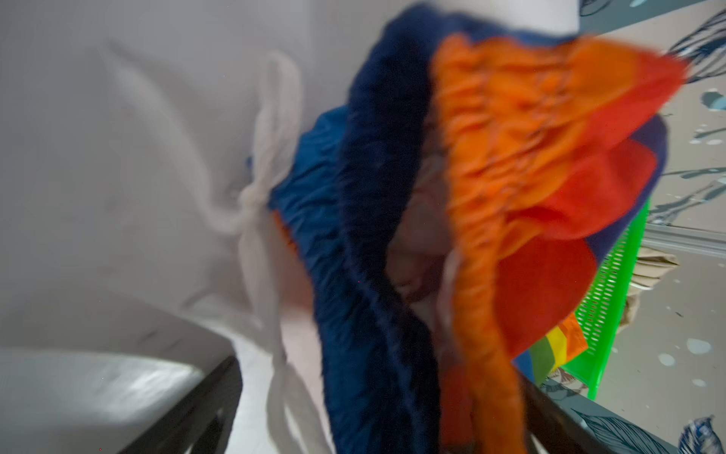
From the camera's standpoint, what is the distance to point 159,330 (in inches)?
3.06

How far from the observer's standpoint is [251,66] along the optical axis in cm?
8.1

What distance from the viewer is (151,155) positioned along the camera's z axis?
69 mm

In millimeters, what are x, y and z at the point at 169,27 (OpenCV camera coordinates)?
(-50, -47, 67)

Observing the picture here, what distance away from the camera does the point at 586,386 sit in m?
0.419

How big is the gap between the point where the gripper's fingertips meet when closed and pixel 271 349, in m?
0.038

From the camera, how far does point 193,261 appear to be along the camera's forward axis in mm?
81

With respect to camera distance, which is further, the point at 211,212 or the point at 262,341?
the point at 262,341

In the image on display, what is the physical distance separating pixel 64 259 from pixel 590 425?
936mm

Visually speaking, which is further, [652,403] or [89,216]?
[652,403]

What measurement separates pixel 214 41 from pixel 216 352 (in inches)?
3.69

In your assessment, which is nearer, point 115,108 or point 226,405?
point 115,108

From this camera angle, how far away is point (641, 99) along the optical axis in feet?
0.208

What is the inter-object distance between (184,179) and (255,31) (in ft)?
0.157

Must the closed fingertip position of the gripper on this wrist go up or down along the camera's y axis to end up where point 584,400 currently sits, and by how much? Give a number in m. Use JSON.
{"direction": "down", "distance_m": 0.362}

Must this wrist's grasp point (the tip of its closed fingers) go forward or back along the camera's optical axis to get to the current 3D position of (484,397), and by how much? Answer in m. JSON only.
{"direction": "back", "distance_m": 0.029}

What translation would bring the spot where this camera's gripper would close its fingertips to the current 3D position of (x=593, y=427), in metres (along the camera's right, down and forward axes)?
(0.548, 0.404, 0.509)

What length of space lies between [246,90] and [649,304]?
94.3 cm

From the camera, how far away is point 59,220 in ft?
0.198

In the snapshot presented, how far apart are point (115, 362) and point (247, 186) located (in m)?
0.059

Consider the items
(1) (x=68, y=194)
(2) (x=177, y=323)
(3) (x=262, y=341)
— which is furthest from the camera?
(3) (x=262, y=341)

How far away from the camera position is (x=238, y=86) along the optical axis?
0.262 feet

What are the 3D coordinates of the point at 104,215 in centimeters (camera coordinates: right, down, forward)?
(-6.6, -0.2, 6.5)

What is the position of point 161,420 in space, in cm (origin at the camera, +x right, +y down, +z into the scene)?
(-5.1, 4.8, 6.5)

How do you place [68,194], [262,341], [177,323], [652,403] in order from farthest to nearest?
[652,403], [262,341], [177,323], [68,194]

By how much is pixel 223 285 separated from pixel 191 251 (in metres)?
0.016

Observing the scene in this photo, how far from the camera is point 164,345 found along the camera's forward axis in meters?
0.079
